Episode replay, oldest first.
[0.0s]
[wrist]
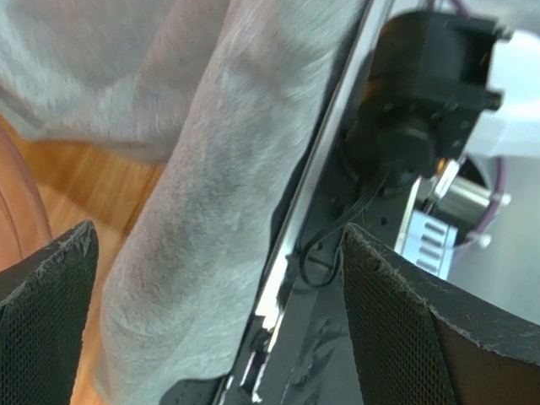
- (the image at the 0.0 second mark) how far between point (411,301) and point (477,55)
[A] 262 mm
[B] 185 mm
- A
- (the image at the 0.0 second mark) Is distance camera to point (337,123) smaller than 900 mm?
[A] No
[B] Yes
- B
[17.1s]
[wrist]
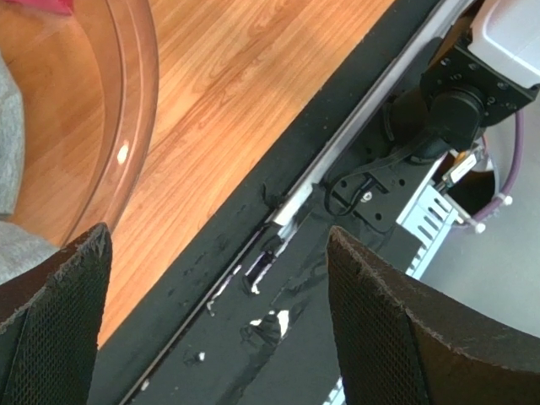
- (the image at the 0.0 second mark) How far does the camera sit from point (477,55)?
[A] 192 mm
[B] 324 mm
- B
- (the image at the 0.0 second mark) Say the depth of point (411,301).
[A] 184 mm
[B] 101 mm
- B
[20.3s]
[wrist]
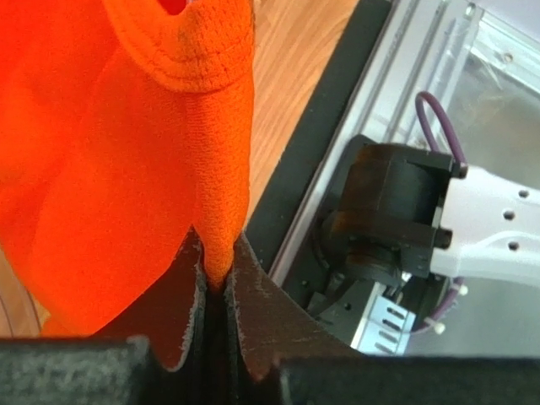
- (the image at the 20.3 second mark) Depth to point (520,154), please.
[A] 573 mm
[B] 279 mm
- A
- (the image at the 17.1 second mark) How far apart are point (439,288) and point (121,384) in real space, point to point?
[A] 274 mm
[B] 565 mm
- A
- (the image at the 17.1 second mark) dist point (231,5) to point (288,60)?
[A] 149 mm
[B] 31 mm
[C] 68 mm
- C
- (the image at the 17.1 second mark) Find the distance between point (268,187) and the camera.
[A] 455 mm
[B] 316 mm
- A
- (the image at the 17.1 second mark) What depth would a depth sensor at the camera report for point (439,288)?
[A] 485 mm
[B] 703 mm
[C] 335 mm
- A
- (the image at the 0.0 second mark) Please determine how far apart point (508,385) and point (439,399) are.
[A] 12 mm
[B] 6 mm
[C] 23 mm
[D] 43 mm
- C
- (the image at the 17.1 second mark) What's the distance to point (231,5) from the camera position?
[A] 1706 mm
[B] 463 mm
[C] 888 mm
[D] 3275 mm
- B
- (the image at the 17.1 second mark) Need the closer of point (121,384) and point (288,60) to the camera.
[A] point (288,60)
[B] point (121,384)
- B
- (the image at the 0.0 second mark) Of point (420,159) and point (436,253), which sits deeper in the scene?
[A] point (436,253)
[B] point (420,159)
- A
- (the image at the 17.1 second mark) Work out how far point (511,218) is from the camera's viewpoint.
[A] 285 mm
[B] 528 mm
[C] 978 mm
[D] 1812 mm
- B
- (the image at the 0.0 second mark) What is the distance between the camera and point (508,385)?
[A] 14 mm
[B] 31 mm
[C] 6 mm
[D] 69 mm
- D
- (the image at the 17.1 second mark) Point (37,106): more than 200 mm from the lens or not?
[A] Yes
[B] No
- A
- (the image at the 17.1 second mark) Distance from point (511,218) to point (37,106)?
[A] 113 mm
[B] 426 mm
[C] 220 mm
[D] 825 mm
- B
